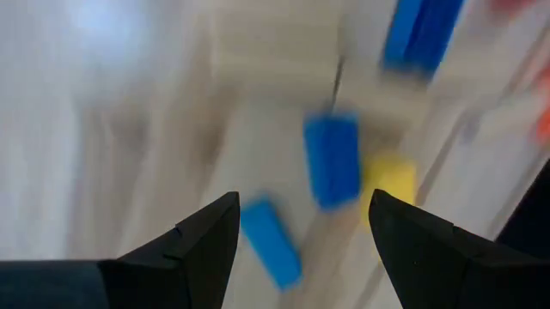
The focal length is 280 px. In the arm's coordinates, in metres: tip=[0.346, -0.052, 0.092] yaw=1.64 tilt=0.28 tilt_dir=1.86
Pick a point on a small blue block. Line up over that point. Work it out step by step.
Small blue block: pixel (262, 227)
Spot straight below the gripper: (258, 150)
Error right in the image ≈ 0.000 m
Error up in the image ≈ -0.055 m
Image right, in the arm's axes = (cos(yaw), sin(yaw)) = (cos(1.64), sin(1.64)) = (-0.069, 0.998)
Image up, in the arm's axes = (-sin(yaw), cos(yaw)) = (-0.998, -0.069)
Move = error right × image right + error up × image up = 0.000 × (-0.069, 0.998) + (-0.055) × (-0.998, -0.069) = (0.055, 0.004) m
Goal = tip + move = (0.346, -0.052) + (0.055, 0.004) = (0.401, -0.048) m
Length of the move = √(0.055² + 0.004²) = 0.055 m
Lined up before moving (within 0.02 m)? 0.055 ≥ 0.02, so no
